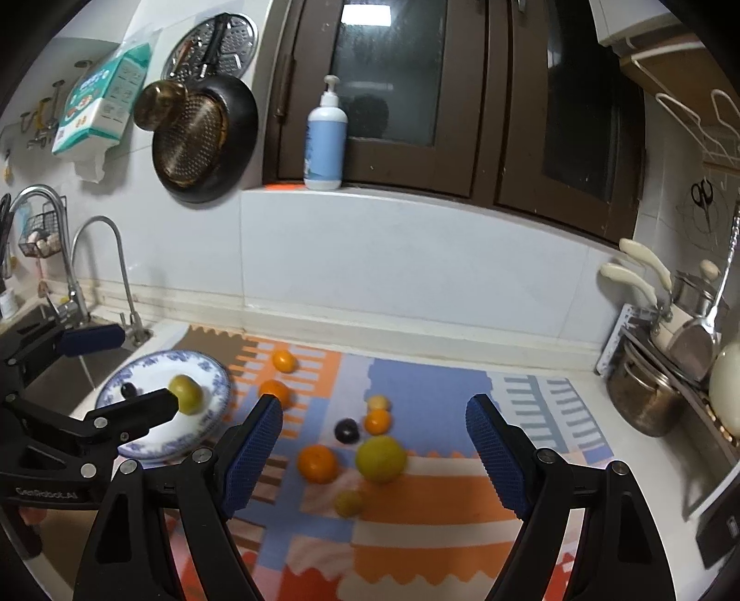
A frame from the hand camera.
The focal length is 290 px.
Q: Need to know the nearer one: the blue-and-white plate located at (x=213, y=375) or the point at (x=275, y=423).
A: the point at (x=275, y=423)
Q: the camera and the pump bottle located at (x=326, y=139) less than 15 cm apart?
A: no
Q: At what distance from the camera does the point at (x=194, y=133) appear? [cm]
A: 29.8 cm
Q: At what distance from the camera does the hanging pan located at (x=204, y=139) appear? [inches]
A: 12.0 in
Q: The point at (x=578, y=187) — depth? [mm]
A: 392 mm
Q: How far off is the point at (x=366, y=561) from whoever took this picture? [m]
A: 0.179 m
